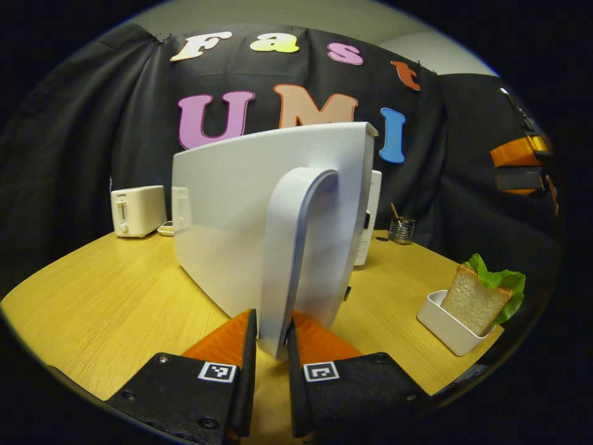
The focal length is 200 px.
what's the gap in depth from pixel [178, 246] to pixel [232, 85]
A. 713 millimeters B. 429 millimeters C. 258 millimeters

C

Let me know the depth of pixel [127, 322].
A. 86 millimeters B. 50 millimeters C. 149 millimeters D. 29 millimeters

C

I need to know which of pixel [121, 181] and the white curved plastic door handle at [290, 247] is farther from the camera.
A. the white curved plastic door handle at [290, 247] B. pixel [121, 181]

B

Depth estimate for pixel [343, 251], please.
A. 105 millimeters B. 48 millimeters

A

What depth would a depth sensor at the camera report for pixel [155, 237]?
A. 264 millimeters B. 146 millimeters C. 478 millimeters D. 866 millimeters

C

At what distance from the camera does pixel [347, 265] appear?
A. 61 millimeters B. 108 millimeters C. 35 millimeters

B

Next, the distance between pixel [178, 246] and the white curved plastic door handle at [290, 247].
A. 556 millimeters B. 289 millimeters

B

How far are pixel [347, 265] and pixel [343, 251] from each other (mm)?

11 millimeters

